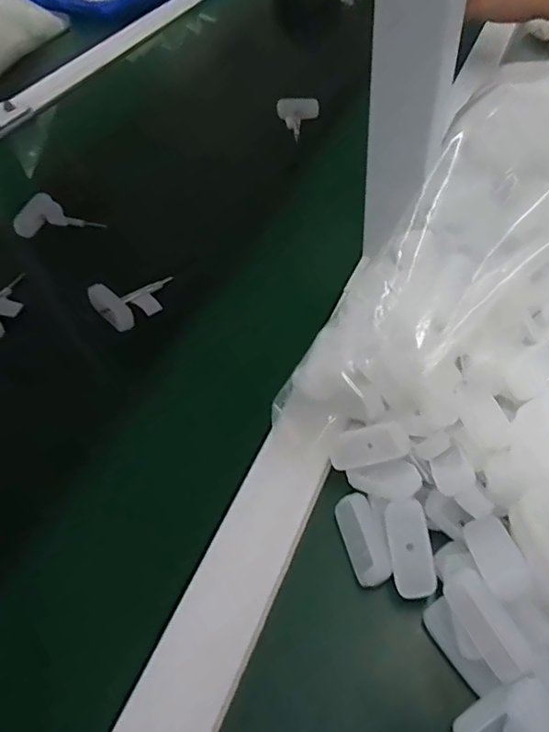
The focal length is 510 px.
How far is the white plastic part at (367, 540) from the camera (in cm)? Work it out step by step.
Opposite edges: (350, 494), (379, 585)
Real size ~ 4.7 cm
Size in pixels = sqrt((379 - 350)**2 + (585 - 494)**2) = 96 px
Depth = focal length * real size / size in pixels = 510 * 4.7 / 96 = 25.0 cm
